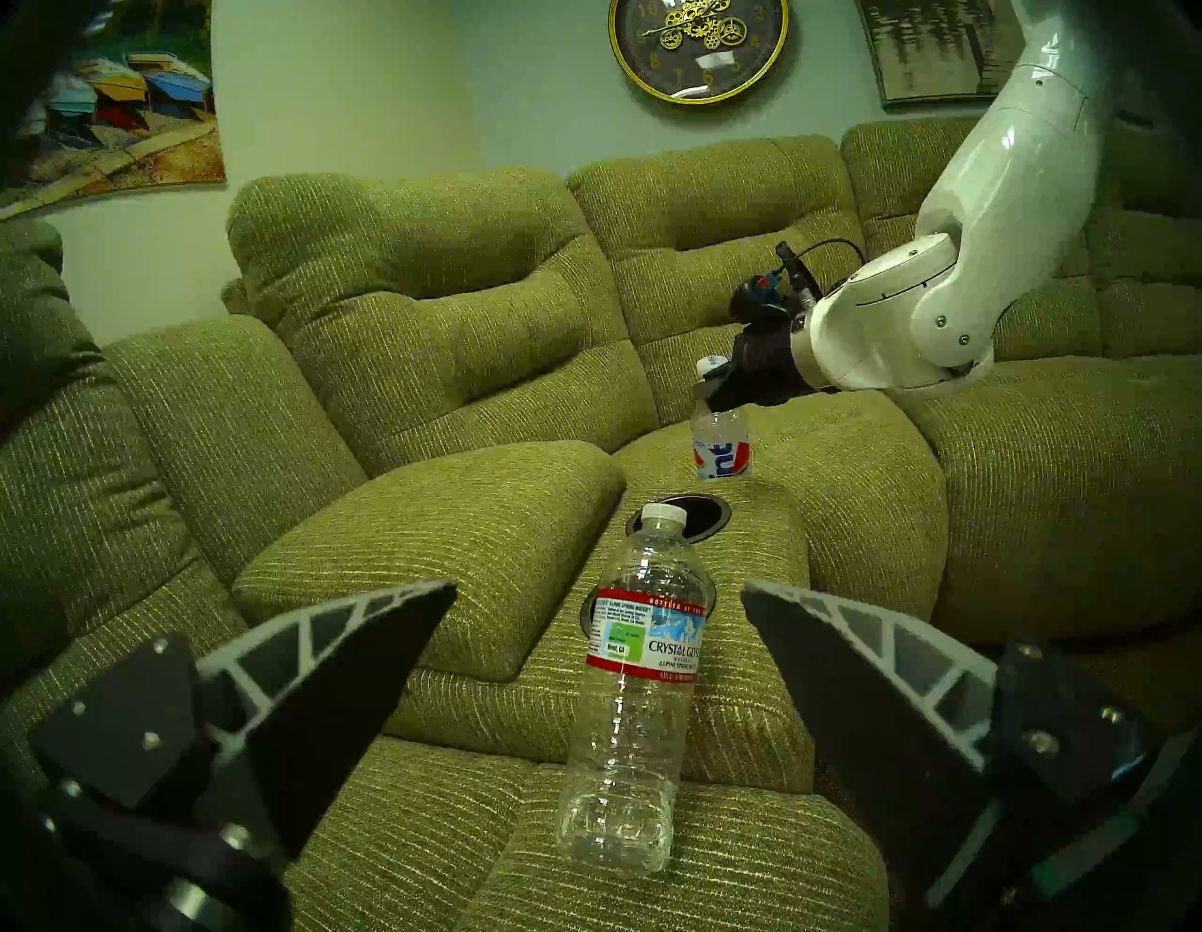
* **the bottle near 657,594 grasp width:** 2 inches
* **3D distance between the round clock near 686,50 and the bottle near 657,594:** 71 inches
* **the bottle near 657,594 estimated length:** 8 inches
